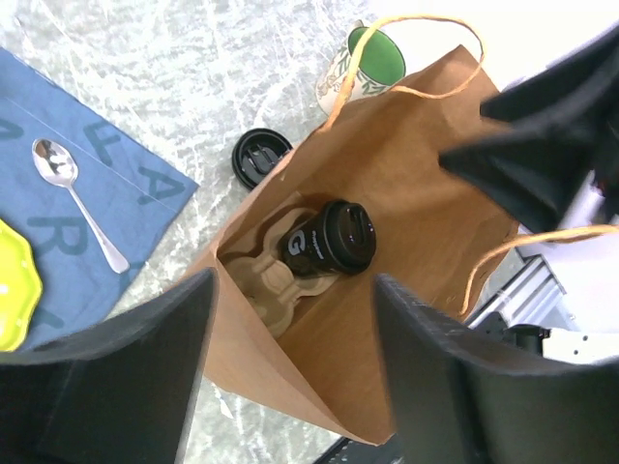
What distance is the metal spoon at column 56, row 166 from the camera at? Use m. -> Seen from the camera, the metal spoon at column 56, row 166 lies at a depth of 0.419 meters.
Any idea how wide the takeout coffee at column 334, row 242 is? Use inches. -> The true width of the takeout coffee at column 334, row 242 is 3.0 inches.
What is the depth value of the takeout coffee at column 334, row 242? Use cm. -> From the lens, the takeout coffee at column 334, row 242 is about 41.0 centimeters away.
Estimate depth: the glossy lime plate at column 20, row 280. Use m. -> The glossy lime plate at column 20, row 280 has a depth from the camera of 0.374 meters.
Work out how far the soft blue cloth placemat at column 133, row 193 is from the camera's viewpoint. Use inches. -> From where the picture was taken, the soft blue cloth placemat at column 133, row 193 is about 17.9 inches away.
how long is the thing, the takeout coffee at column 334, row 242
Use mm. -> The actual length of the takeout coffee at column 334, row 242 is close to 116 millimeters.
